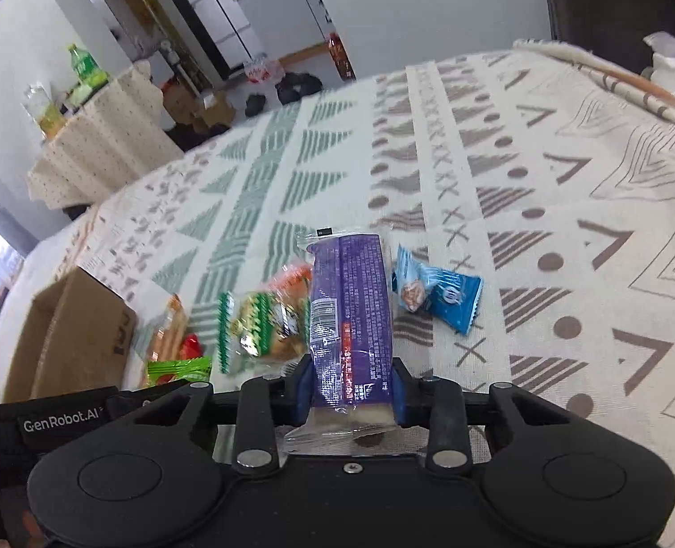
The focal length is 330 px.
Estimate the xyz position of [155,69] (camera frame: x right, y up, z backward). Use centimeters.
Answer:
(-160.3, 178.4, -218.0)

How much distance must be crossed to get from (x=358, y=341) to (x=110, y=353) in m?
0.275

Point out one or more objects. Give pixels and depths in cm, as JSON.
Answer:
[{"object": "blue candy wrapper", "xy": [438, 293], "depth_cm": 18.3}, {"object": "long purple snack pack", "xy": [349, 310], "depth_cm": 14.2}]

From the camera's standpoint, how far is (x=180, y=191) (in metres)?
0.493

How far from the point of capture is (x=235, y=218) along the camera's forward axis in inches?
14.09

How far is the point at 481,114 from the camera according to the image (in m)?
0.288

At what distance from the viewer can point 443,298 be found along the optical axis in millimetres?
182

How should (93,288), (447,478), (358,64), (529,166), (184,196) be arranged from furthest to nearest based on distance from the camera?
(358,64) > (184,196) > (93,288) > (529,166) > (447,478)

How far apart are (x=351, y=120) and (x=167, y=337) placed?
316 mm

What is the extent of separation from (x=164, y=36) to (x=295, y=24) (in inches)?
52.47

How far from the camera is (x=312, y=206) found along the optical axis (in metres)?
0.308

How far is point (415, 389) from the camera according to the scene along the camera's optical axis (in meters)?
0.094

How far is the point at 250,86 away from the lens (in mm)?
2208

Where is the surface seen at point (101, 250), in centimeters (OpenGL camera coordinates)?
(-45.8, 4.8, -52.7)

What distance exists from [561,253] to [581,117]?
16.2cm

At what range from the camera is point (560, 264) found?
0.175 metres

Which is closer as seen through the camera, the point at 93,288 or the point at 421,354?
the point at 421,354

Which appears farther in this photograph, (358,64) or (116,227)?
(358,64)
